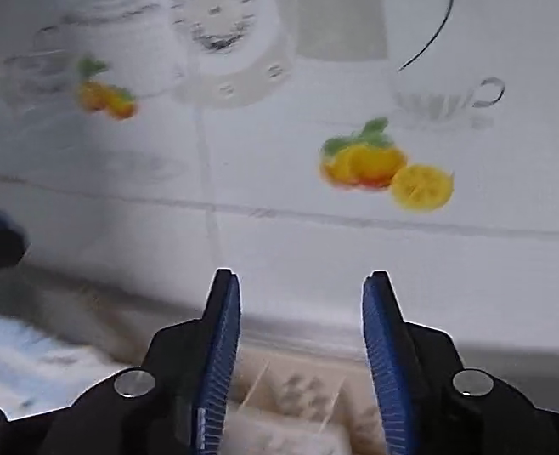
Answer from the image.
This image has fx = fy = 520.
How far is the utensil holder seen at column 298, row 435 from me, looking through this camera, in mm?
336
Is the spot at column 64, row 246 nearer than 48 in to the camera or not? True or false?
true
